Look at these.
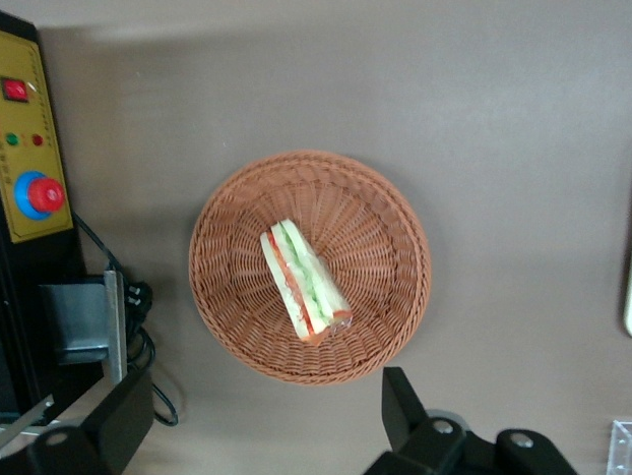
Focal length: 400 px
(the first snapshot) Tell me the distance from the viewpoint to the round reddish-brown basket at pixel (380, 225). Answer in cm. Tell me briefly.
Roughly 49.0 centimeters from the viewpoint.
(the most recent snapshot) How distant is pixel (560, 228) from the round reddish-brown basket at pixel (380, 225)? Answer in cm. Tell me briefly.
Approximately 21.6 centimeters.
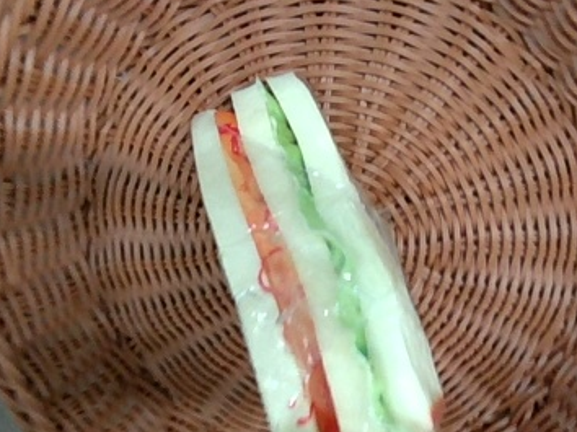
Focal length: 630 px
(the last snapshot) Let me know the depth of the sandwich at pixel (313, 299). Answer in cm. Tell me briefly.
Maybe 18.9 centimeters.
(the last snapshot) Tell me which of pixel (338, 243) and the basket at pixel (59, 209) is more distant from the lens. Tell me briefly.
Probably the basket at pixel (59, 209).
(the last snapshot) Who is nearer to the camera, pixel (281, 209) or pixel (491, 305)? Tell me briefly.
Should be pixel (281, 209).
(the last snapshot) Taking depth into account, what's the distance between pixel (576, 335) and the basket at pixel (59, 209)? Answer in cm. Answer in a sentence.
It comes to 22.6 centimeters.
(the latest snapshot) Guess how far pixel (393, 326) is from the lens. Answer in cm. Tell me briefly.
About 18.4 centimeters.
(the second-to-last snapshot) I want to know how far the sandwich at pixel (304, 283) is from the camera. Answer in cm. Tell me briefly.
About 43.4 centimeters from the camera.
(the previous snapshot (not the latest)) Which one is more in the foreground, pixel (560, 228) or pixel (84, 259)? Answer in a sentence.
Pixel (560, 228) is nearer.
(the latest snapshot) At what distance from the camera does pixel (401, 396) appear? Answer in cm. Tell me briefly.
Roughly 17.2 centimeters from the viewpoint.
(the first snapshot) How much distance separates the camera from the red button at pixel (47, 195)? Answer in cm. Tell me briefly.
Looks like 48.3 centimeters.
